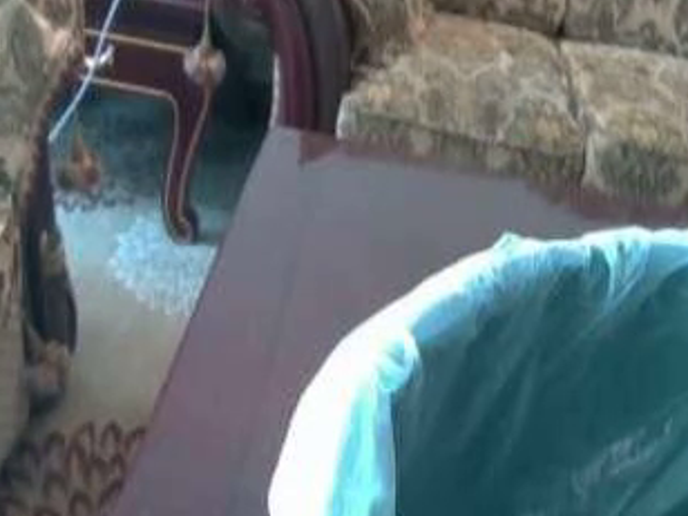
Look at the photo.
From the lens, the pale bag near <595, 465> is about 27 cm away.
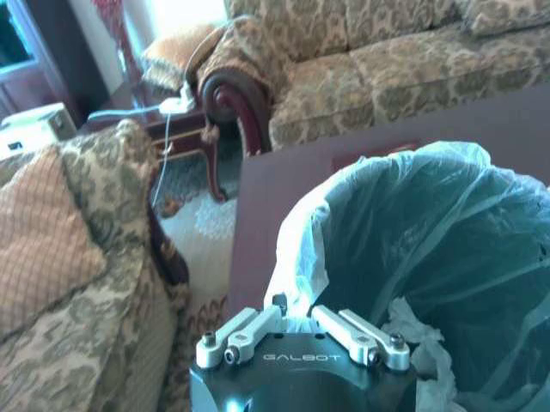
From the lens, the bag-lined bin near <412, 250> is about 25 cm away.
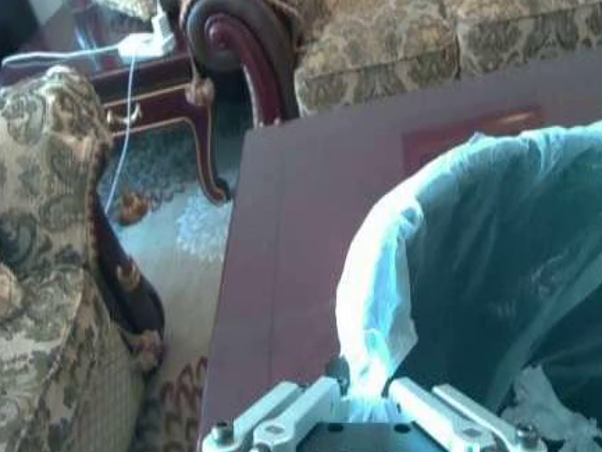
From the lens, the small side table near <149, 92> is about 166 cm away.
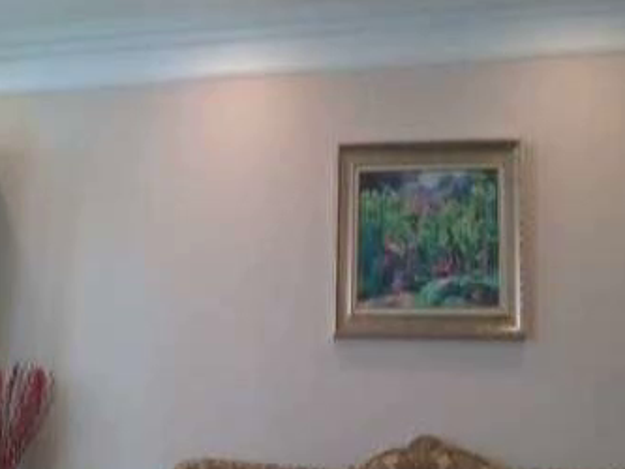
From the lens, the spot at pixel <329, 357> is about 266 cm away.
